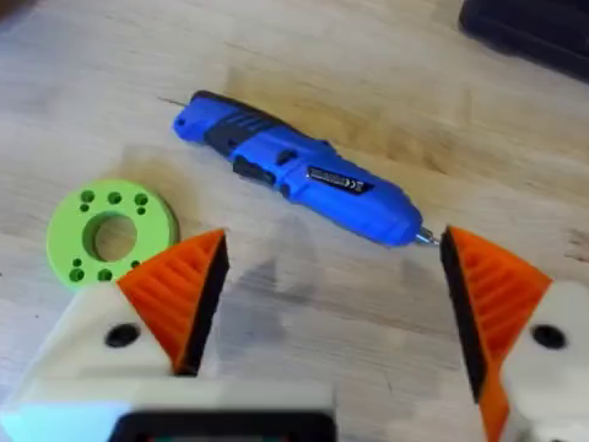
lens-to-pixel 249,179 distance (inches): 14.7
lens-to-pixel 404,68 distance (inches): 15.8
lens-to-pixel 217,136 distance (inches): 13.7
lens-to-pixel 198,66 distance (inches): 15.4
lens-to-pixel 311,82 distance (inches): 15.5
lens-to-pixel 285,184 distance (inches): 13.4
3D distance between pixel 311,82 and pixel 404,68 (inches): 3.5
